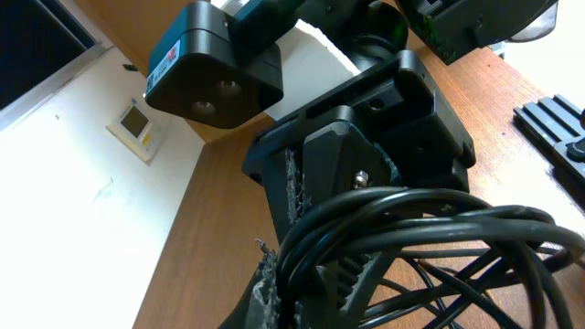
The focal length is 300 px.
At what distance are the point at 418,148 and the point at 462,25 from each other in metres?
0.07

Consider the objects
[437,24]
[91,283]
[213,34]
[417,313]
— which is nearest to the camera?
[213,34]

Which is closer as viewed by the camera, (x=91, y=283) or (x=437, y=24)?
(x=437, y=24)

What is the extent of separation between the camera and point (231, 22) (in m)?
0.10

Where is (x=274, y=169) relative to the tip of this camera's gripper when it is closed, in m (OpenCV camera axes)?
(-0.007, -0.032, 0.038)

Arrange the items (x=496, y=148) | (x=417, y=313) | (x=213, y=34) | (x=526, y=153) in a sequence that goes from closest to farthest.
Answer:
1. (x=213, y=34)
2. (x=417, y=313)
3. (x=526, y=153)
4. (x=496, y=148)

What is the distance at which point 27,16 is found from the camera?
69.1 cm

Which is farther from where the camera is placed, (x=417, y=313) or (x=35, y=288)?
(x=35, y=288)

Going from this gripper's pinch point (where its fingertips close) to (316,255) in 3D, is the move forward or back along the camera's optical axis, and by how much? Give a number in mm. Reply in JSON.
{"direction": "back", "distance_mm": 23}

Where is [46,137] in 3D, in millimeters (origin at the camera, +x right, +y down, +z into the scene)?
(-457, -51, 543)

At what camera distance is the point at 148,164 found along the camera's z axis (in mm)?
737

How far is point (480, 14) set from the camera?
0.475 ft

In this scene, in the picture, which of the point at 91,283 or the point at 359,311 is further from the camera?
the point at 91,283

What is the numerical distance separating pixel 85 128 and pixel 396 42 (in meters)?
0.67

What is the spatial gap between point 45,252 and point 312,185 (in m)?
0.57

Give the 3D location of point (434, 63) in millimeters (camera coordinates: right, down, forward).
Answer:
(324, -233, 677)

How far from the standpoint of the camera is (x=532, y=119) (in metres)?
0.44

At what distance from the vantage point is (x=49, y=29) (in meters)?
0.73

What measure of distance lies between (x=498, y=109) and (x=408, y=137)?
1.594ft

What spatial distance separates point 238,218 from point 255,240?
4.09 inches

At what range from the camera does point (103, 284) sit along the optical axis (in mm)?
545

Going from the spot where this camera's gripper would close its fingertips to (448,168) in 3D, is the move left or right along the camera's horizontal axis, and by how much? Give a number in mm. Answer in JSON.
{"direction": "right", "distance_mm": 68}

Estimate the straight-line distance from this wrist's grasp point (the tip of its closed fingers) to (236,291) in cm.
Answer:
45.6

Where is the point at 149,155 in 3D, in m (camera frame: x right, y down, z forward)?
(-0.357, -0.023, 0.736)

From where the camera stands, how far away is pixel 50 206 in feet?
1.67

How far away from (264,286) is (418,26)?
0.529 feet

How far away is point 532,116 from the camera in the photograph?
44.1 centimetres
